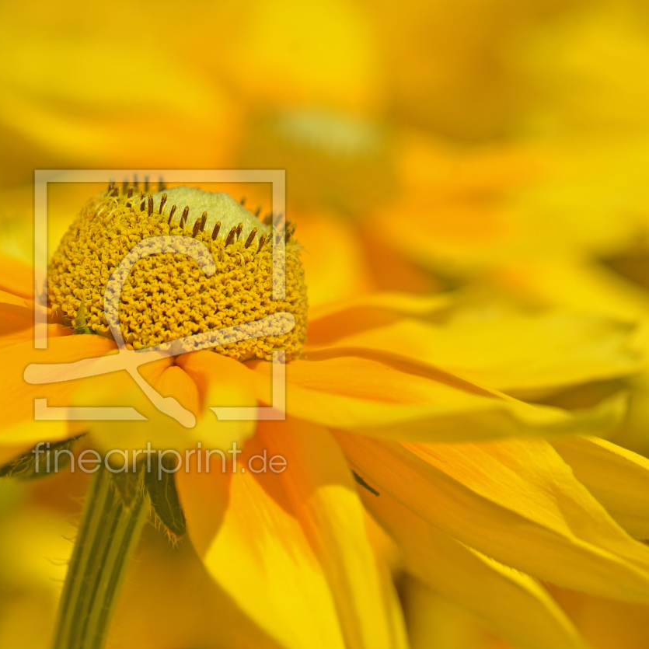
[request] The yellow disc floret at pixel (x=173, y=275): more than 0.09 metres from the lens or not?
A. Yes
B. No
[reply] A
